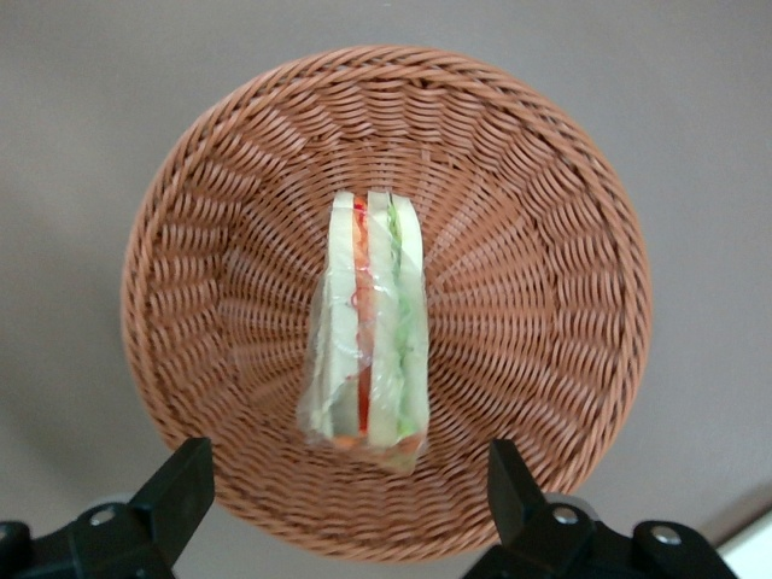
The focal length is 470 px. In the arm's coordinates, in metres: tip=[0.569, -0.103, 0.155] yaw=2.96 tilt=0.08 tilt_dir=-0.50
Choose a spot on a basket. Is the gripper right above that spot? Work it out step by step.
Basket: at (543, 241)
Spot straight below the gripper: (365, 411)
Offset right in the picture ≈ 0.099 m
Offset up in the picture ≈ 0.066 m
Picture right, in the arm's axes = (cos(yaw), sin(yaw)) = (cos(2.96), sin(2.96)) = (-0.984, 0.181)
Picture up, in the arm's axes = (-sin(yaw), cos(yaw)) = (-0.181, -0.984)
Move = offset right × picture right + offset up × picture up = 0.099 × (-0.984, 0.181) + 0.066 × (-0.181, -0.984) = (-0.109, -0.047) m
Goal = tip + move = (0.569, -0.103) + (-0.109, -0.047) = (0.460, -0.150) m
Distance to move = √((-0.109)² + (-0.047)²) = 0.119 m
Lined up (within 0.02 m)? 0.119 ≥ 0.02, so no
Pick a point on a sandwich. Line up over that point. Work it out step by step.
Sandwich: at (368, 339)
Spot straight below the gripper: (365, 411)
Offset right in the picture ≈ 0.000 m
Offset up in the picture ≈ 0.026 m
Picture right, in the arm's axes = (cos(yaw), sin(yaw)) = (cos(2.96), sin(2.96)) = (-0.984, 0.181)
Picture up, in the arm's axes = (-sin(yaw), cos(yaw)) = (-0.181, -0.984)
Move = offset right × picture right + offset up × picture up = 0.000 × (-0.984, 0.181) + 0.026 × (-0.181, -0.984) = (-0.005, -0.026) m
Goal = tip + move = (0.569, -0.103) + (-0.005, -0.026) = (0.564, -0.129) m
Distance to move = √((-0.005)² + (-0.026)²) = 0.026 m
Lined up already (within 0.02 m)? 0.026 ≥ 0.02, so no
